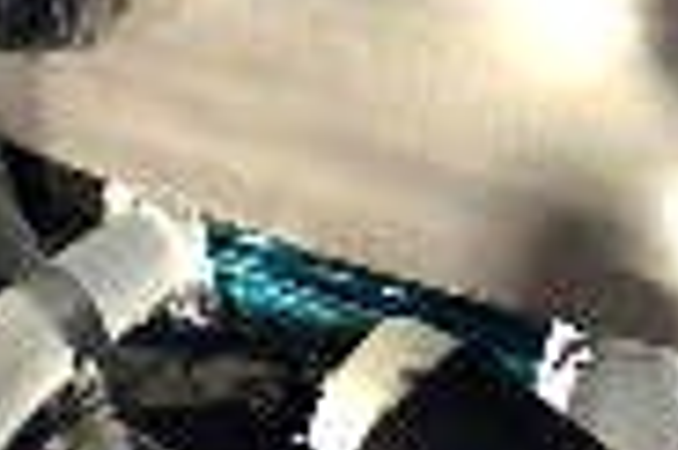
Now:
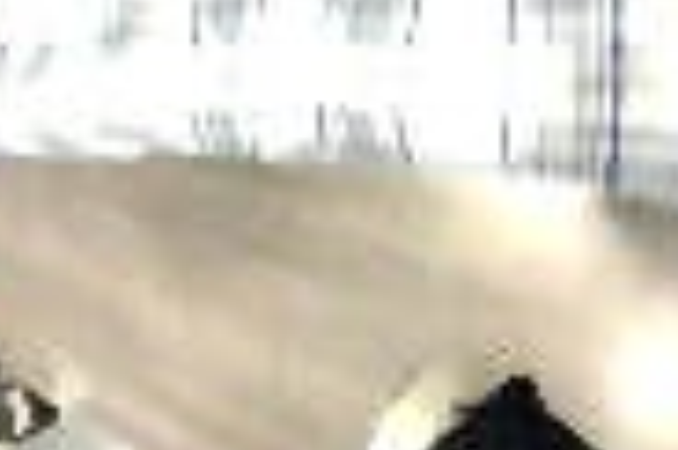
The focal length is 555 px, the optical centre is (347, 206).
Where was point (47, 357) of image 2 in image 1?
[97, 118]
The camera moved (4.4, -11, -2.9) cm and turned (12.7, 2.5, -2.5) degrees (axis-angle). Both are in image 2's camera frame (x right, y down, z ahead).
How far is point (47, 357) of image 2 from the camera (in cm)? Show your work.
In image 1: (97, 118)
Lens distortion: too large to triangulate
Depth by eye ≈ 40.8 cm
